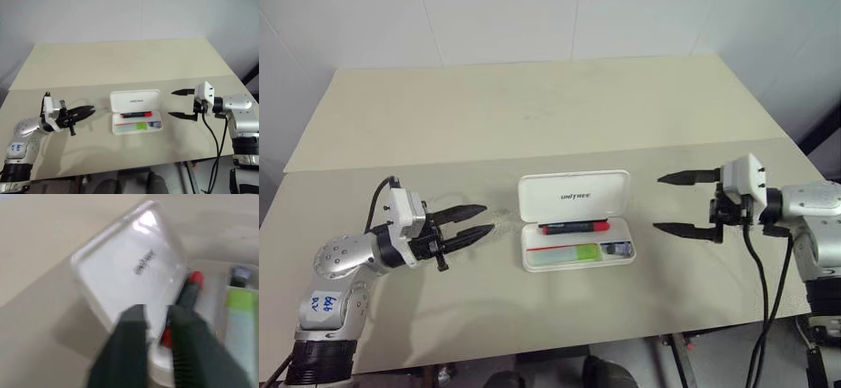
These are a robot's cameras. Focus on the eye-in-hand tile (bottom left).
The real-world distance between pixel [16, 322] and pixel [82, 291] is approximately 144 mm.
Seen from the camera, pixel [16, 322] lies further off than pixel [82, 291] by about 107 mm.
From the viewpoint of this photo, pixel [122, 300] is 216 mm away.
